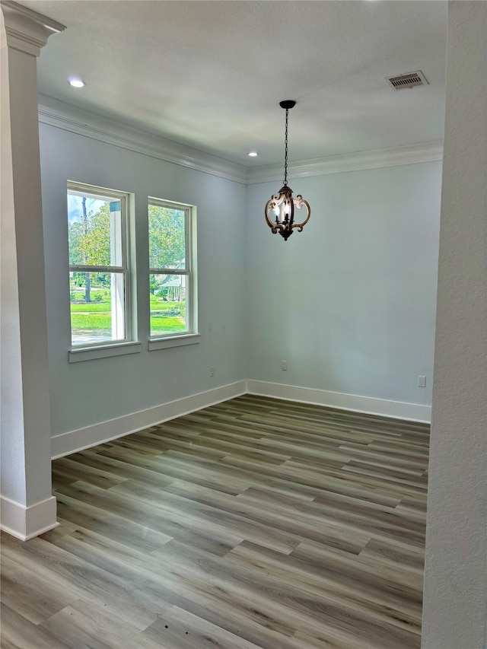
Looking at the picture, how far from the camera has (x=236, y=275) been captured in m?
5.92

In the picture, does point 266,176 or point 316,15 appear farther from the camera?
point 266,176

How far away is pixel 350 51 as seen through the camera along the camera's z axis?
2.83m

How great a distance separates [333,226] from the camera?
17.7 feet

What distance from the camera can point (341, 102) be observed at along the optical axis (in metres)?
3.63

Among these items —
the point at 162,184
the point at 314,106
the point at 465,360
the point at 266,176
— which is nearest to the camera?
the point at 465,360

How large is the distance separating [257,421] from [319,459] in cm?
118

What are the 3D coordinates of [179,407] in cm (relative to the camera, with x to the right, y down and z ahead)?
(-70, 90, 509)

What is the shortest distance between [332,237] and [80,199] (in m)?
2.81

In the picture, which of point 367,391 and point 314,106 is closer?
point 314,106

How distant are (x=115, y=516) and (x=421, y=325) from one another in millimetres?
3583

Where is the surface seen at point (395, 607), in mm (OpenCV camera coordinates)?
(680, 1269, 2094)

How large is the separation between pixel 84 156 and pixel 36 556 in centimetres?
305

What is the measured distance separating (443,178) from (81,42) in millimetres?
2584

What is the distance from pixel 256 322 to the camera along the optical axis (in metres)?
6.07

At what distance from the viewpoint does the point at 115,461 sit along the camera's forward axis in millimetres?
3781

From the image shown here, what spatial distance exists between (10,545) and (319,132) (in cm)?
405

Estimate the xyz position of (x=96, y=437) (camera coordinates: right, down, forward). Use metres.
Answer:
(-1.31, 1.00, 4.17)

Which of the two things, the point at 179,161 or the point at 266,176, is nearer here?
the point at 179,161

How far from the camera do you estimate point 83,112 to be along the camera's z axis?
3.84 metres

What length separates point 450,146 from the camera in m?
1.04

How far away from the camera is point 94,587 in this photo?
7.23ft

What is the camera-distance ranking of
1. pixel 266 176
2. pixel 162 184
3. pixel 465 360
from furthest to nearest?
pixel 266 176 → pixel 162 184 → pixel 465 360
